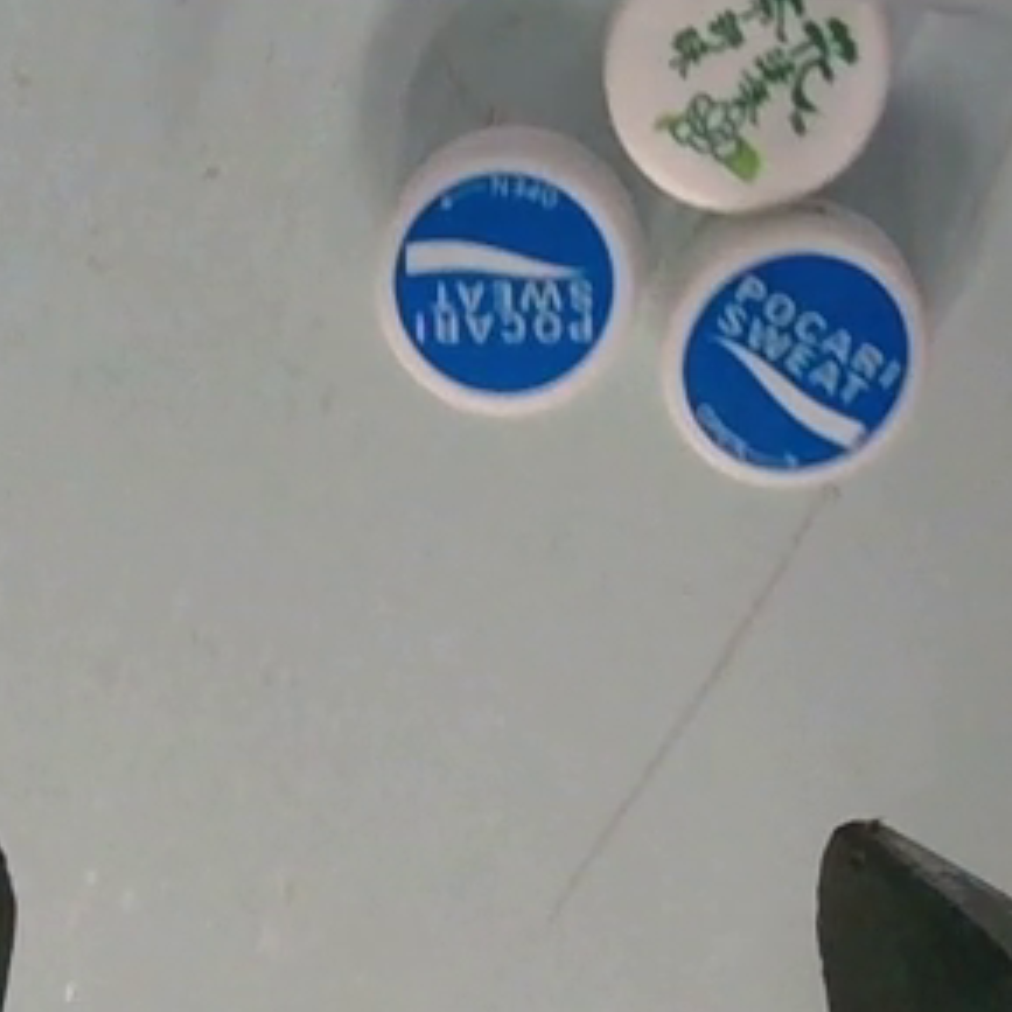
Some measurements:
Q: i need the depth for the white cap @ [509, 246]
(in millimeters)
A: The white cap @ [509, 246] sits about 164 mm away.
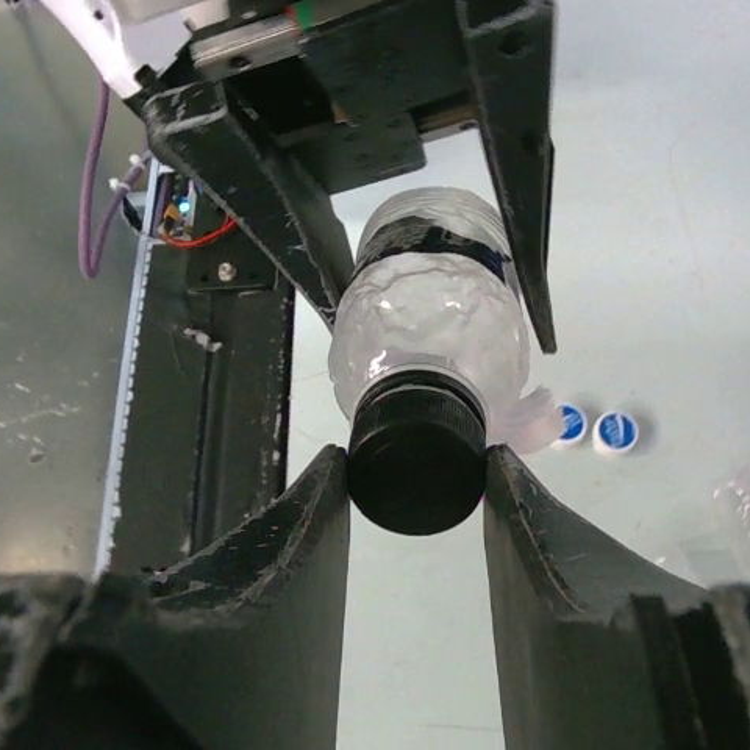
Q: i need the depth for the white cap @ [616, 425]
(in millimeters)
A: The white cap @ [616, 425] sits about 458 mm away.
